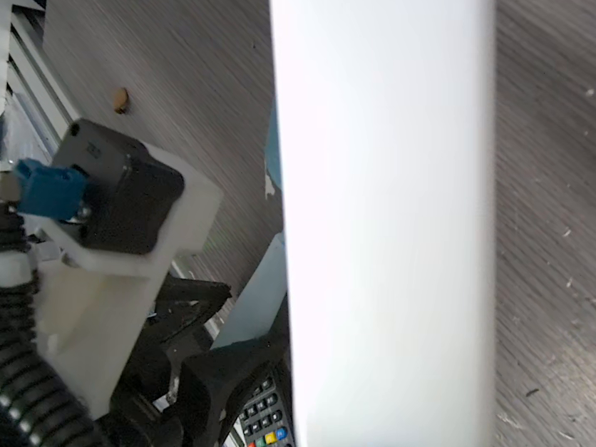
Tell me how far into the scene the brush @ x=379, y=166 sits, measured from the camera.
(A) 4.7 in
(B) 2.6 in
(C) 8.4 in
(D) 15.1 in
(B) 2.6 in
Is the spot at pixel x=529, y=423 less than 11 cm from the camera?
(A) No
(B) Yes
(A) No
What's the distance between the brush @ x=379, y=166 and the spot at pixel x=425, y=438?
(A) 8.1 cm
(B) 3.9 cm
(B) 3.9 cm
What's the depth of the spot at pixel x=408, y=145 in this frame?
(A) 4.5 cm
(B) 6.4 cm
(B) 6.4 cm
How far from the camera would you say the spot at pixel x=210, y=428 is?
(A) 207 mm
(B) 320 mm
(A) 207 mm
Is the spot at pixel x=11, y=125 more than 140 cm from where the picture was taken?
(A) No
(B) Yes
(A) No
